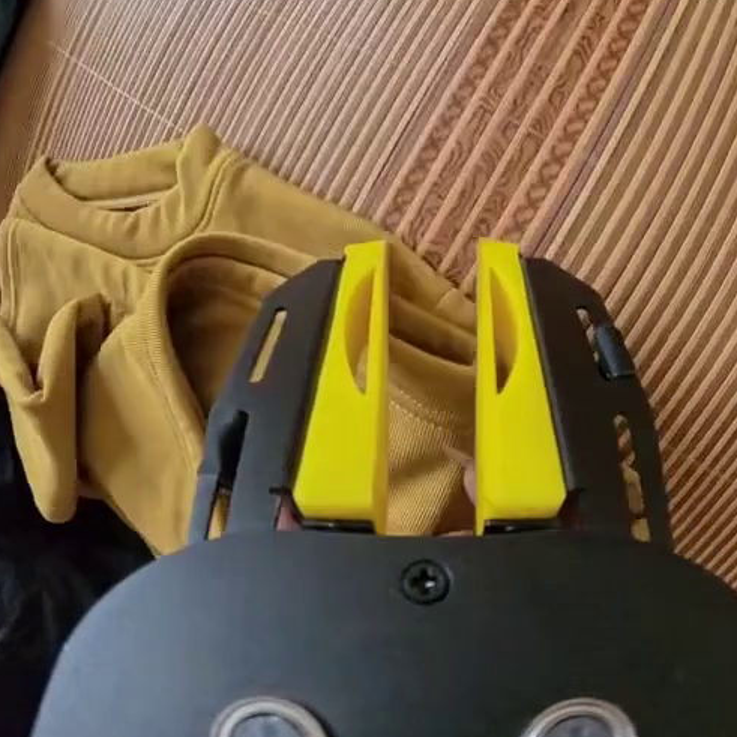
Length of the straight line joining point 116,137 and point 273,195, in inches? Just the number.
5.7
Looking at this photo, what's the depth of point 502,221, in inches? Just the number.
6.0
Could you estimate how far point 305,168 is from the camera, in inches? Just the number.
6.7
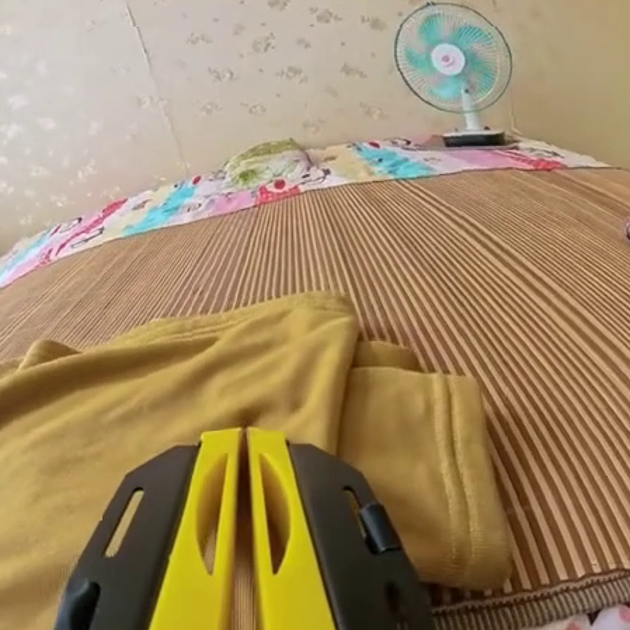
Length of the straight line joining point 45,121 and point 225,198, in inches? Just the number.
39.0
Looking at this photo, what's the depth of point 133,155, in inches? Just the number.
55.3
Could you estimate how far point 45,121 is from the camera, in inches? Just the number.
50.7
